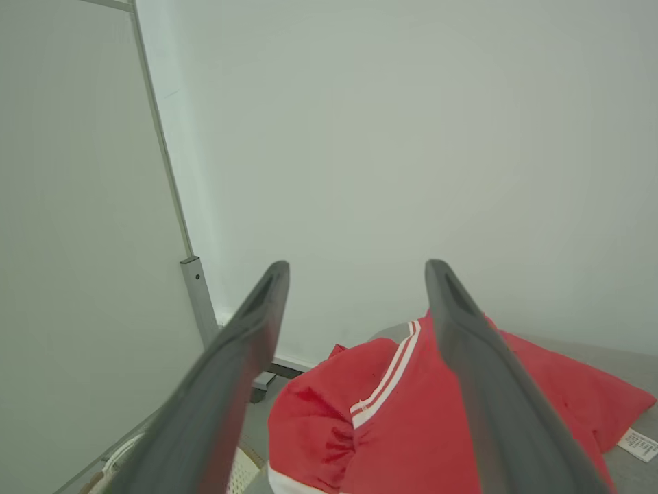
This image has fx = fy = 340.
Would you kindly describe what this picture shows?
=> Two blurry grey gripper fingers reach towards a crumpled red garment with white stripes, with plain pale panels behind it.
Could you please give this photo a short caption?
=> Red garment between gripper fingers
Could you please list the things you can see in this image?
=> A red garment with white stripes, a white label, two grey gripper fingers, a grey metal post and pale panels.
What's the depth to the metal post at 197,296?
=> 0.827 metres
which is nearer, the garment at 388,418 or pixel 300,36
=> the garment at 388,418
